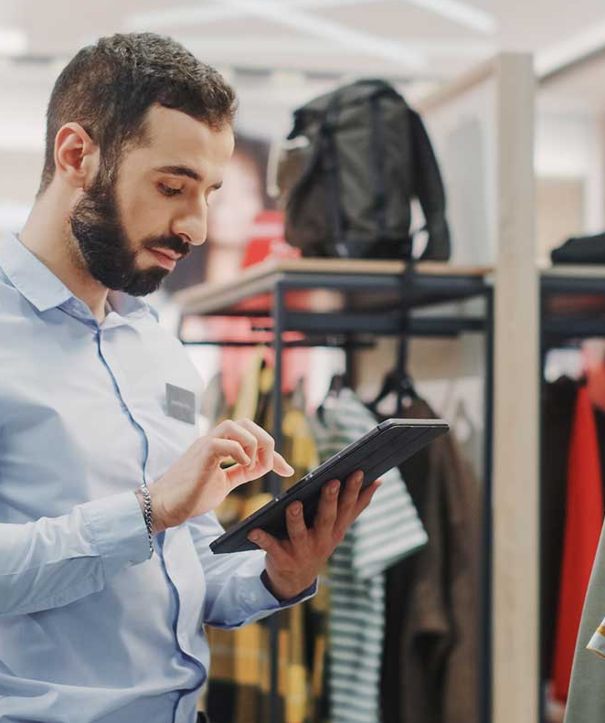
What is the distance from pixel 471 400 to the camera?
3090 mm

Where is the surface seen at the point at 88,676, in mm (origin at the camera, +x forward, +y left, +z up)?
(1408, 255, -375)

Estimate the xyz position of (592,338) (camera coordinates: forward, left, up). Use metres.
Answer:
(3.26, -0.80, 0.06)

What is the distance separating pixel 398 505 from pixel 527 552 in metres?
0.33

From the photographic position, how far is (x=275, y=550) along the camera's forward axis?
149 centimetres

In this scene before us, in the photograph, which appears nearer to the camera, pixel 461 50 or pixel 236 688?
pixel 236 688

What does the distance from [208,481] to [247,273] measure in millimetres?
1634

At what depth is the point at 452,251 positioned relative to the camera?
3.29m

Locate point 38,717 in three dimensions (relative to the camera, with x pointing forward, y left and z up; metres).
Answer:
(1.37, 0.31, -0.41)

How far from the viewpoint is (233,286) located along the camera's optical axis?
121 inches

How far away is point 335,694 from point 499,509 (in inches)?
23.3

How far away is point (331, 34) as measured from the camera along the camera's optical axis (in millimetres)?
6457

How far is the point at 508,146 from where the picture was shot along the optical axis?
284 centimetres

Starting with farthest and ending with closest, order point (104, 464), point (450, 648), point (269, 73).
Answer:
point (269, 73), point (450, 648), point (104, 464)

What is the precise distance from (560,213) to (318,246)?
16.7 feet

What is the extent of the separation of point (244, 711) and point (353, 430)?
89 cm

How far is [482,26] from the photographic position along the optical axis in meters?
6.29

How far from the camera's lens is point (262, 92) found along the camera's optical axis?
722cm

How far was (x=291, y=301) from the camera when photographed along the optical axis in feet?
10.2

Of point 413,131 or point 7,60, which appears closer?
point 413,131

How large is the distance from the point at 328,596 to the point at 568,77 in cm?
507

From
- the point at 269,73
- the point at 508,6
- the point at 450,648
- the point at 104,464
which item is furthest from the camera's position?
the point at 269,73
